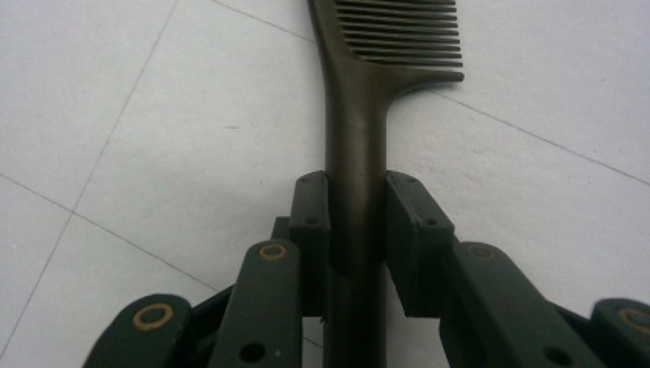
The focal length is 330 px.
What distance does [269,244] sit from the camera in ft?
0.233

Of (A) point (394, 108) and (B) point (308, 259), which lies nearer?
(B) point (308, 259)

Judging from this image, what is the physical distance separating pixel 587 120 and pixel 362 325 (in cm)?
9.8

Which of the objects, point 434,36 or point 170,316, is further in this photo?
point 434,36

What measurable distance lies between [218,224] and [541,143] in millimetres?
113

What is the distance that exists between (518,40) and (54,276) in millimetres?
185

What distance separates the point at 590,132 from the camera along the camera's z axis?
0.354ft

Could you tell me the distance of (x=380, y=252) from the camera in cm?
8.6

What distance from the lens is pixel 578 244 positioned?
10.7 centimetres

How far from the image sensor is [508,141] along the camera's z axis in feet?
0.361

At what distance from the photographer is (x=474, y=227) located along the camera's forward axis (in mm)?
110

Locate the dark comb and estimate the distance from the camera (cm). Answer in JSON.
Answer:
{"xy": [368, 98], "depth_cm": 8.8}

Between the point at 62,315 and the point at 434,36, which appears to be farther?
the point at 62,315

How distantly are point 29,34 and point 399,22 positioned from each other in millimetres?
139

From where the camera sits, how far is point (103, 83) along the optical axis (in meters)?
0.124

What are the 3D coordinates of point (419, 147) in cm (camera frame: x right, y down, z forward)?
(3.2, -1.2, 11.3)

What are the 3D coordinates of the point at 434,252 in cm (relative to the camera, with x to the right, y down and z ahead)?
(2.3, 1.4, 7.0)

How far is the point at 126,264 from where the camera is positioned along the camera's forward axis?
4.73 inches
